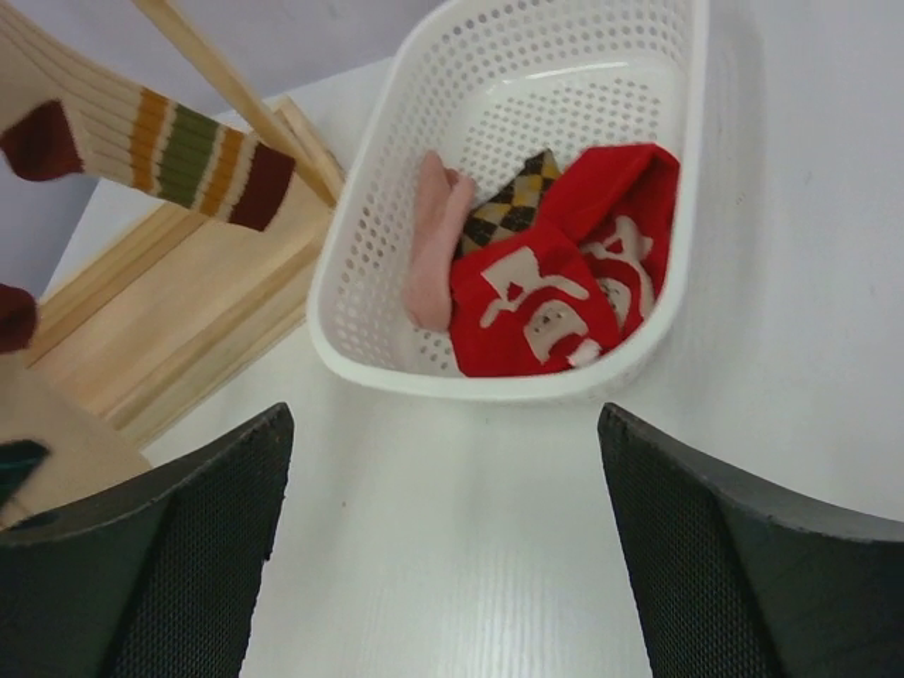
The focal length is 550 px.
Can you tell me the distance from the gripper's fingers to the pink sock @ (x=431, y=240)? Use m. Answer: 0.280 m
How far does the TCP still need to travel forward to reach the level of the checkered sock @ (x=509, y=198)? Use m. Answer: 0.278 m
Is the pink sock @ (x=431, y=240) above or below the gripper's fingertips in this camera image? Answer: above
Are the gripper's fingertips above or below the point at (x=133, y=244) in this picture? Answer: below
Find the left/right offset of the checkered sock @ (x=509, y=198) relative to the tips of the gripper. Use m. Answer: right 0.050 m
